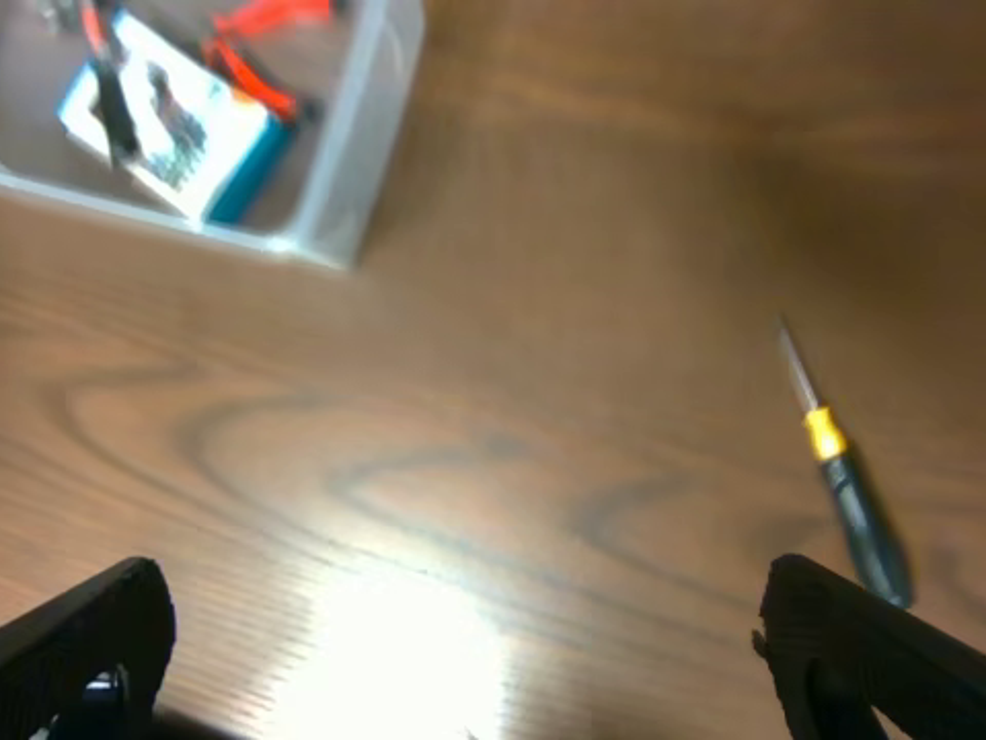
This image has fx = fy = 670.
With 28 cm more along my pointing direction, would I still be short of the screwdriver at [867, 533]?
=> no
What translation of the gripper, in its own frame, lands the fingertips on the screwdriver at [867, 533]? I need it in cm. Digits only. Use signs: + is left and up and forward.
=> [-19.9, -13.5, 18.8]
